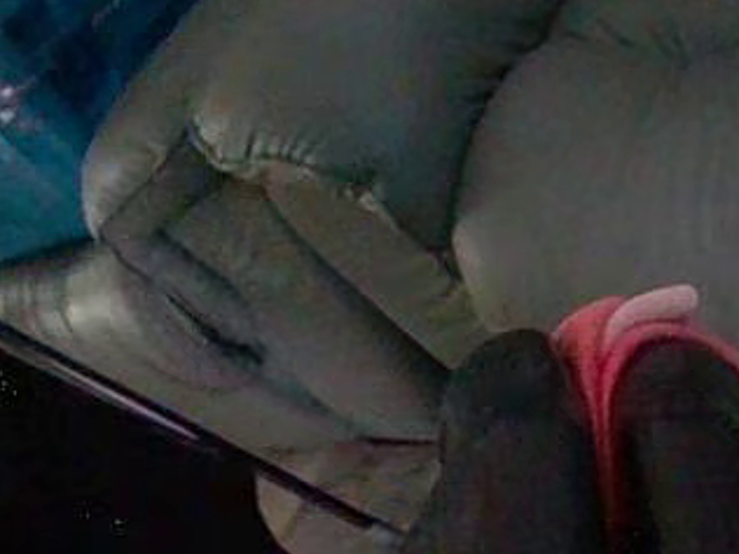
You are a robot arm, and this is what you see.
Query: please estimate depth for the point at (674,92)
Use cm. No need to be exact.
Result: Approx. 62cm.
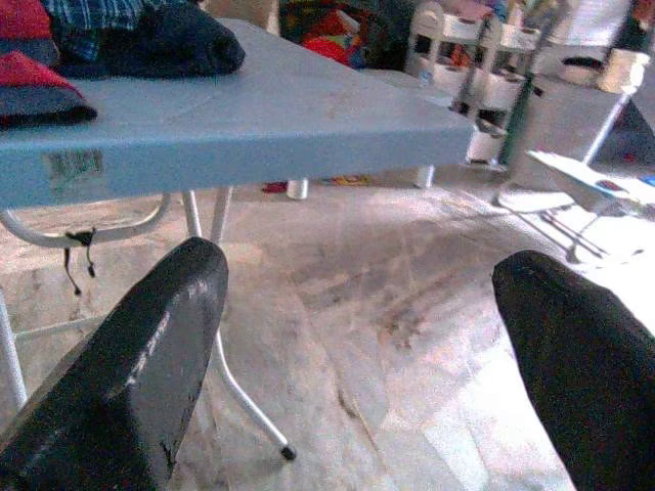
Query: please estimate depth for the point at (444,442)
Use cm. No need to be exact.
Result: Approx. 90cm.
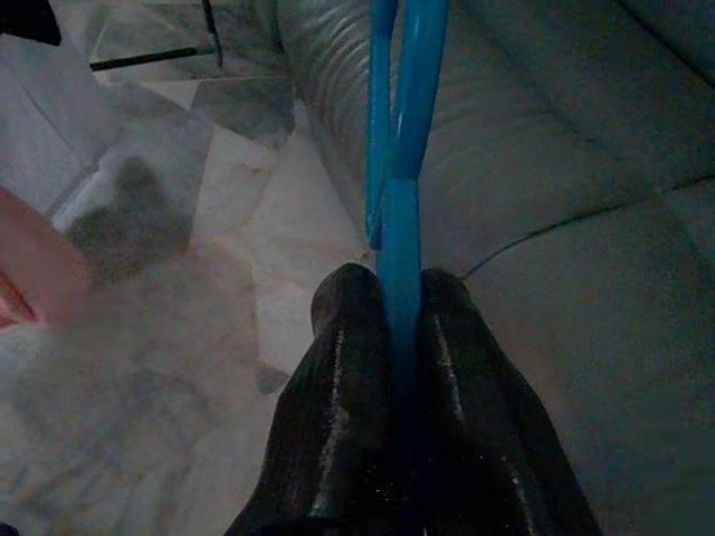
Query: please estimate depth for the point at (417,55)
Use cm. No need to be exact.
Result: Approx. 7cm.
